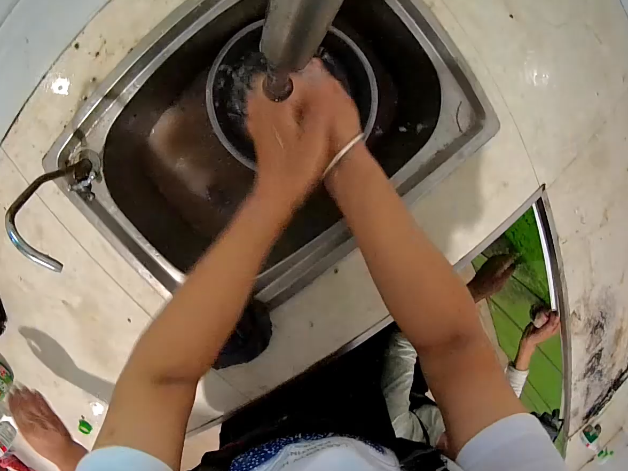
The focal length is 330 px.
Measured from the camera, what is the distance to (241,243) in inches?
10.87

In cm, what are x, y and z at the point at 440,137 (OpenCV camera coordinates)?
(17.4, -13.2, 40.9)

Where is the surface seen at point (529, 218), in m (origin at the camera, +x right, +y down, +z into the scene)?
(0.435, -0.038, 0.556)

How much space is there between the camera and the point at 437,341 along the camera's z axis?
0.28 meters

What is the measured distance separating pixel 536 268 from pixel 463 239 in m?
0.35

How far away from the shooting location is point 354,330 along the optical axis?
47.7 centimetres

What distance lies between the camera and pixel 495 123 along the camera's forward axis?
1.280 feet

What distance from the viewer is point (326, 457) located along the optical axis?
19.6 cm

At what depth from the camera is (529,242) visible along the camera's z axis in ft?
2.02

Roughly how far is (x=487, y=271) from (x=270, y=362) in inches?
23.45

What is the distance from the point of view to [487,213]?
438mm

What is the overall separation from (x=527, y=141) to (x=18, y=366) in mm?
989

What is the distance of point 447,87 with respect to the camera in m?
0.39

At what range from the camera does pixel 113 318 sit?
41.6cm

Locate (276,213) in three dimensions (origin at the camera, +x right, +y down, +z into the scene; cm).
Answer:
(-3.3, -2.0, 28.8)
